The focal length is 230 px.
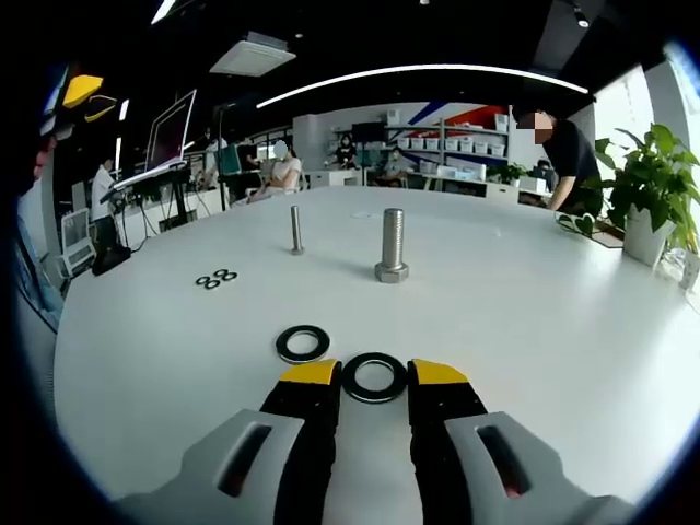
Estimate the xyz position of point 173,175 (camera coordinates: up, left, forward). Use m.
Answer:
(0.304, 0.682, 0.579)

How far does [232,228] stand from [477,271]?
48.3 cm

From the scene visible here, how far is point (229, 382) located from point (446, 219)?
1.684ft

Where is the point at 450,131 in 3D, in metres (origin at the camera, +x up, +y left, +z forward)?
(2.388, -1.629, 3.604)

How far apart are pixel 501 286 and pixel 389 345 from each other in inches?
5.96

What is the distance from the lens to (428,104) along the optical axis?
361.5 cm

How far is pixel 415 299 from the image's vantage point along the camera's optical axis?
7.86 inches

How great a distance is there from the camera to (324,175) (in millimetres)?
3196

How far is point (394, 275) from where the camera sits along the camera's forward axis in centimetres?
22.1

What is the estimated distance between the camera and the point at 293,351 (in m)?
0.14

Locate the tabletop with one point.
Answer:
(569, 328)

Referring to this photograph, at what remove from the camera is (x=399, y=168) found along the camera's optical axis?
4178 mm

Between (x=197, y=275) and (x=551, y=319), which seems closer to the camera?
(x=551, y=319)

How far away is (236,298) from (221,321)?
37 millimetres

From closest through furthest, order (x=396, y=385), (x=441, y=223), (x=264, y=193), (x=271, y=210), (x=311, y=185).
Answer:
(x=396, y=385), (x=441, y=223), (x=271, y=210), (x=264, y=193), (x=311, y=185)

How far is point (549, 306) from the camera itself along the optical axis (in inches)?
6.72

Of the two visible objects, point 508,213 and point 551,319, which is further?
point 508,213

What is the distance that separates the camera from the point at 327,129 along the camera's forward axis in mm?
4720
